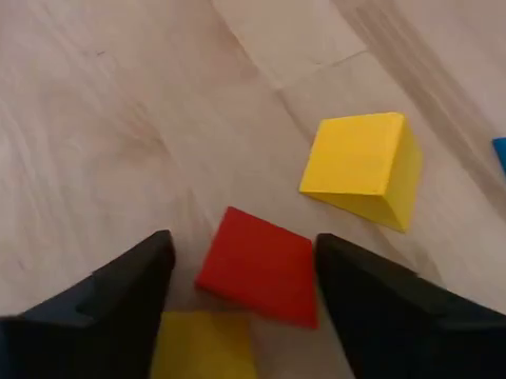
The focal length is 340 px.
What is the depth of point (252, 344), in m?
0.10
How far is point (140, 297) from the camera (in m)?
0.07
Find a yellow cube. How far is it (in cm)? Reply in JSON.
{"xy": [365, 166], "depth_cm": 10.2}
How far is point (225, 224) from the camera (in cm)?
10.4
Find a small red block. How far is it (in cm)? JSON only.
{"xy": [257, 262], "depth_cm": 10.1}
